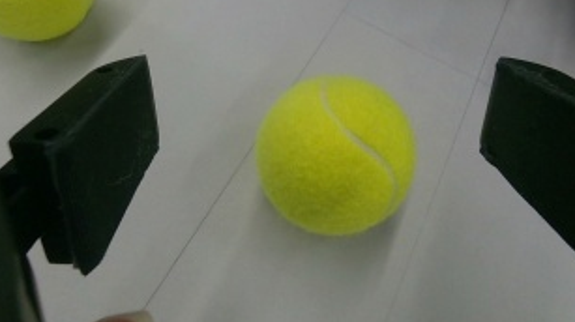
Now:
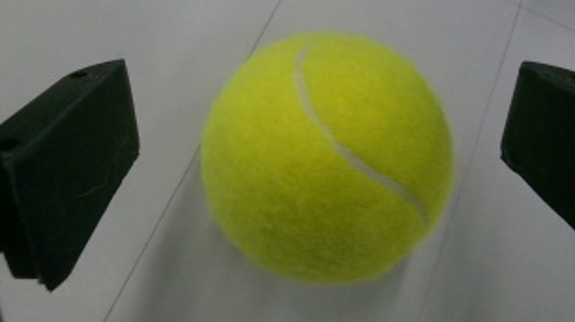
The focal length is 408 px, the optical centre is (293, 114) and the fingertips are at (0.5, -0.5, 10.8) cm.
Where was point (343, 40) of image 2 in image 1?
[349, 77]
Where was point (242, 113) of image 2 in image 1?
[288, 111]
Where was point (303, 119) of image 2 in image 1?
[324, 114]
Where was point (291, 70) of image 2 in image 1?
[318, 89]
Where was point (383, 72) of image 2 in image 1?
[372, 94]
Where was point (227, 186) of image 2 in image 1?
[275, 154]
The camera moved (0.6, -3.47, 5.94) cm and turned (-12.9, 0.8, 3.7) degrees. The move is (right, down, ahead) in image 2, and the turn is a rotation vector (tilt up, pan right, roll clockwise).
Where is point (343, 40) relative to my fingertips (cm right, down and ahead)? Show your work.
In image 1: (349, 77)
Lens distortion: small
Corrected for the turn = (349, 77) rotated by (12.9, -0.8, -3.7) degrees = (340, -23)
Parallax in y = -23 - 40 = -63 px
Pixels from centre = -23 - 114 = -137 px
Depth = (focal length * move down - pixels from centre * move ahead) / parallax = (408 * (-3.47) - (-137) * 5.94) / (-63) = (-1415.76 - (-813.78)) / (-63) = -601.98 / (-63) = 9.6 cm
Right of the camera = (x - centre x) * depth / focal length = (343 - 293) * 9.6 / 408 = 1.2 cm
Down from the camera = (y - centre y) * depth / focal length = (40 - 114) * 9.6 / 408 = -1.7 cm
From the fingertips = (right, down, depth) - fingertips = (1.2, -1.7, 9.6) - (0.5, -0.5, 10.8) = (0.7, -1.2, -1.2) cm
Would the fingertips close on that exact spot? maybe
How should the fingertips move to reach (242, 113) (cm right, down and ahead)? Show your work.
In image 1: (288, 111)
Lens distortion: small
Corrected for the turn = (288, 111) rotated by (12.9, -0.8, -3.7) degrees = (279, 18)
Parallax in y = 18 - 113 = -95 px
Pixels from centre = 18 - 114 = -96 px
Depth = (focal length * move down - pixels from centre * move ahead) / parallax = (408 * (-3.47) - (-96) * 5.94) / (-95) = (-1415.76 - (-570.24)) / (-95) = -845.52 / (-95) = 8.9 cm
Right of the camera = (x - centre x) * depth / focal length = (242 - 293) * 8.9 / 408 = -1.1 cm
Down from the camera = (y - centre y) * depth / focal length = (113 - 114) * 8.9 / 408 = 0.0 cm
From the fingertips = (right, down, depth) - fingertips = (-1.1, 0.0, 8.9) - (0.5, -0.5, 10.8) = (-1.6, 0.5, -1.9) cm
Would the fingertips close on that exact spot? yes
